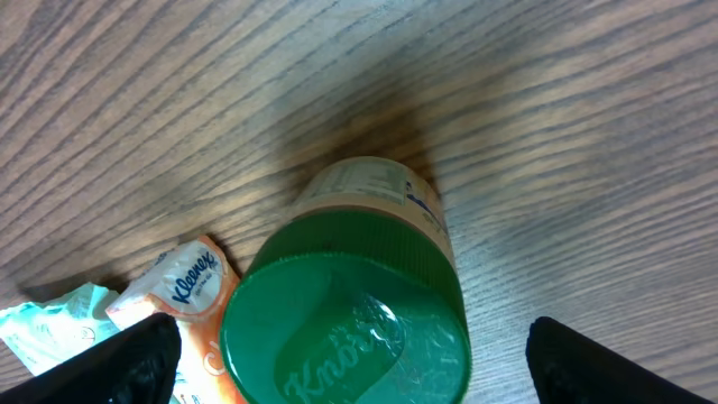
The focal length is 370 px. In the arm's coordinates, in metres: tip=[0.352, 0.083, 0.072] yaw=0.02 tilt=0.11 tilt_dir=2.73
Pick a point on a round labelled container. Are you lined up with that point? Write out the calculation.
Round labelled container: at (344, 332)
Spot straight below the gripper: (355, 334)
Gap right in the image ≈ -0.003 m
Gap up in the image ≈ 0.004 m
Image right, in the arm's axes = (cos(yaw), sin(yaw)) = (cos(0.02), sin(0.02)) = (1.000, 0.020)
Image up, in the arm's axes = (-sin(yaw), cos(yaw)) = (-0.020, 1.000)
Move = gap right × image right + gap up × image up = -0.003 × (1.000, 0.020) + 0.004 × (-0.020, 1.000) = (-0.003, 0.004) m
Goal = tip + move = (0.352, 0.083) + (-0.003, 0.004) = (0.349, 0.087) m
Length of the move = √((-0.003)² + 0.004²) = 0.005 m
Lined up (within 0.02 m)? 0.005 < 0.02, so yes
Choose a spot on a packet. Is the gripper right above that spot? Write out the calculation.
Packet: at (185, 286)
Spot straight below the gripper: (355, 334)
Gap right in the image ≈ -0.079 m
Gap up in the image ≈ -0.024 m (measured in the arm's xy plane; from this camera angle, the point appears above the landing spot)
Image right, in the arm's axes = (cos(yaw), sin(yaw)) = (cos(0.02), sin(0.02)) = (1.000, 0.020)
Image up, in the arm's axes = (-sin(yaw), cos(yaw)) = (-0.020, 1.000)
Move = gap right × image right + gap up × image up = -0.079 × (1.000, 0.020) + (-0.024) × (-0.020, 1.000) = (-0.079, -0.026) m
Goal = tip + move = (0.352, 0.083) + (-0.079, -0.026) = (0.273, 0.057) m
Length of the move = √((-0.079)² + (-0.026)²) = 0.083 m
Lined up (within 0.02 m)? 0.083 ≥ 0.02, so no
